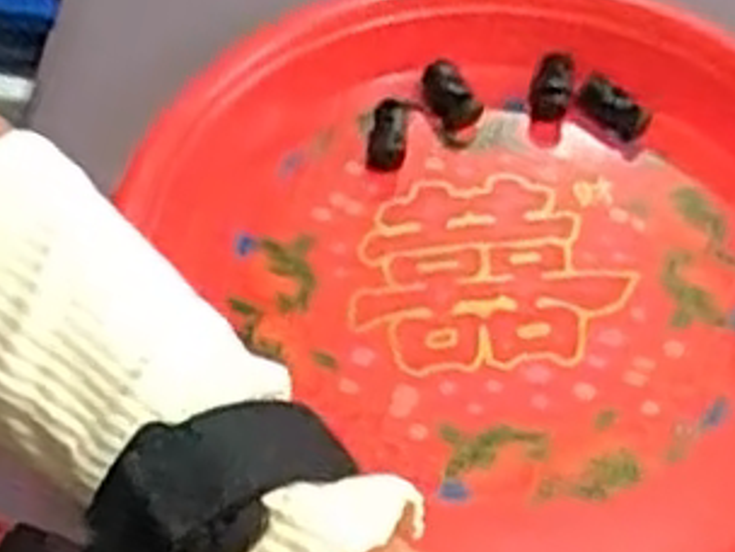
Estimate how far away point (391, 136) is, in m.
0.519
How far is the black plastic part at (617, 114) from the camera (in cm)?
52.7
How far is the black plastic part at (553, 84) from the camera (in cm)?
53.3
